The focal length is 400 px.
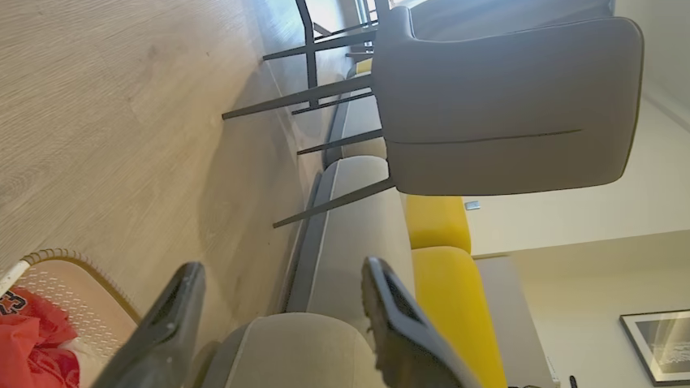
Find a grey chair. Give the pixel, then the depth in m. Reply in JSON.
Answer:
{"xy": [507, 103], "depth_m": 0.926}

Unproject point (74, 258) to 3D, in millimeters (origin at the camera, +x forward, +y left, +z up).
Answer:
(369, 278, -65)

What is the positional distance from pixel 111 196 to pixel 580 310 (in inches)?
105.55

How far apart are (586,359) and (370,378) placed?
2.08 meters

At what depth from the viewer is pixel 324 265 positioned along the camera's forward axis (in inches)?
49.94

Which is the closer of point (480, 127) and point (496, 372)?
point (480, 127)

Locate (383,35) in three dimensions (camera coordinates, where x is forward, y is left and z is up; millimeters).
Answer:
(1122, -100, 432)

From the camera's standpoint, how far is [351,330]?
2.486 feet

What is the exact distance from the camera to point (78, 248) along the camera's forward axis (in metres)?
0.53

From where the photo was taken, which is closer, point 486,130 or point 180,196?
point 180,196

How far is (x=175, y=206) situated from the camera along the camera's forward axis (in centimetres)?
77.5

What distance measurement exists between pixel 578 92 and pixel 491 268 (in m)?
1.89

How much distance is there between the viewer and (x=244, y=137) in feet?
3.79

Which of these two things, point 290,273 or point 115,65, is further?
point 290,273

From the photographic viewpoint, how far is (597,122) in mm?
888

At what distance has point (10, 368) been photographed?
32.9 cm

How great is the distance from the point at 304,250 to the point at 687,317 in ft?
7.25

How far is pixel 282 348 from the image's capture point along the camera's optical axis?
68.8 centimetres
